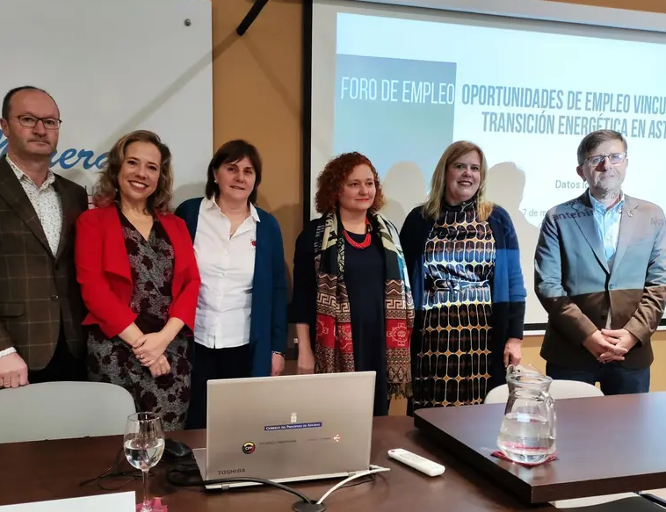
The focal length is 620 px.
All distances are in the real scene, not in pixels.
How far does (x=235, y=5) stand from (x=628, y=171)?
2324mm

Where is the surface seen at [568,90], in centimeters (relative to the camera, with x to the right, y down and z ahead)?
(128, -91, 344)

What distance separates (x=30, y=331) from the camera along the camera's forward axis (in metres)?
2.13

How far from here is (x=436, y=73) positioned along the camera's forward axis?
3225 millimetres

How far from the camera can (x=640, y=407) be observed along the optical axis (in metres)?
1.78

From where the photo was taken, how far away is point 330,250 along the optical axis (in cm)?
257

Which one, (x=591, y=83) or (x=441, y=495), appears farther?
(x=591, y=83)

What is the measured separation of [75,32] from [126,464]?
2.07 metres

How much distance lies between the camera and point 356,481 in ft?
4.30

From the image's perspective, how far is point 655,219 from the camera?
10.7ft

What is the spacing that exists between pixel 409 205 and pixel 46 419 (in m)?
2.05

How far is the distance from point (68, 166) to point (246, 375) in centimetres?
122

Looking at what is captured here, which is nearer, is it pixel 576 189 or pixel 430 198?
pixel 430 198

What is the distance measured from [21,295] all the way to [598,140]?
2.82 metres

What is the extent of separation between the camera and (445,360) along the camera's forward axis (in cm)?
268

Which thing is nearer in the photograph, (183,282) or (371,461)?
(371,461)

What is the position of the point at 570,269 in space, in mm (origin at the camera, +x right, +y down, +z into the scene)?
(1183, 67, 3098)

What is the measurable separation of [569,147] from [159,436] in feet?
9.67

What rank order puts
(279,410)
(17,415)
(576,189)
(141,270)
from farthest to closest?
(576,189)
(141,270)
(17,415)
(279,410)

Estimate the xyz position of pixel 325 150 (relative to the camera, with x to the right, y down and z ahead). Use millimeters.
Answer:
(-37, -513, 3050)

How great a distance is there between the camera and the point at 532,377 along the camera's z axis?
4.56 ft

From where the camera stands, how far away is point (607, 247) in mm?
3115

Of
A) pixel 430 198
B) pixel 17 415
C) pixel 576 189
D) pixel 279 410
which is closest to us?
pixel 279 410
